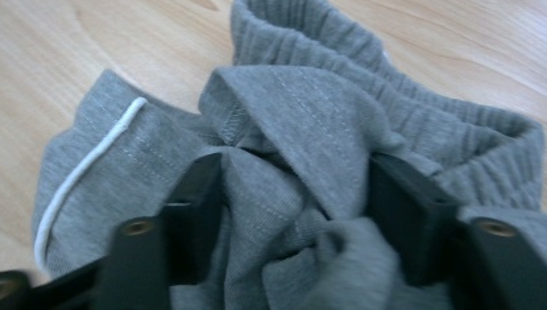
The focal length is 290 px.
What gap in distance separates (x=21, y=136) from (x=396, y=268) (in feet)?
0.535

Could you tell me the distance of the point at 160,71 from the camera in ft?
0.486

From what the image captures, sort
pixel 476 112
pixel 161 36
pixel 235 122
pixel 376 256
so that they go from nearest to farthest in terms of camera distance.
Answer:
pixel 376 256, pixel 235 122, pixel 476 112, pixel 161 36

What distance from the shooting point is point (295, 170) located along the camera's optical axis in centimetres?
8.2

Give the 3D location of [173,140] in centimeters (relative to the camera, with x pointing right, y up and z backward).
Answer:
(-3.2, 0.5, -9.1)

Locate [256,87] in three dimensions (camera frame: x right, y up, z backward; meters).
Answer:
(-0.005, 0.020, -0.085)

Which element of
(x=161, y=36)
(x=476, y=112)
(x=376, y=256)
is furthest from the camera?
(x=161, y=36)

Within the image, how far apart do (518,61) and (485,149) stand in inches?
4.52

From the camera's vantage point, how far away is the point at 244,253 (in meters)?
0.084

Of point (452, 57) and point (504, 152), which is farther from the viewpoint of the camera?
point (452, 57)

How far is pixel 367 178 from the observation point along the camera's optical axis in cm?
9.2

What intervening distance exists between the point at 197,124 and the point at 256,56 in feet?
0.119

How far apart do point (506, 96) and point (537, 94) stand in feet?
0.065

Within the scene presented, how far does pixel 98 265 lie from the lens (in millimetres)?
62

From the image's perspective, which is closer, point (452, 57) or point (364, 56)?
point (364, 56)

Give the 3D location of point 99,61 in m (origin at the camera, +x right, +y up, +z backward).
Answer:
(-0.090, 0.049, -0.147)

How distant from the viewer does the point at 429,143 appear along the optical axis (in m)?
0.109

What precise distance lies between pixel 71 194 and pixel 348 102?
0.279 feet

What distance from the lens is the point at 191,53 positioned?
154mm

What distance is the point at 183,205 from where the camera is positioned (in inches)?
2.61

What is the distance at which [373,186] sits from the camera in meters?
0.090

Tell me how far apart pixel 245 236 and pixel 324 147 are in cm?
3.5
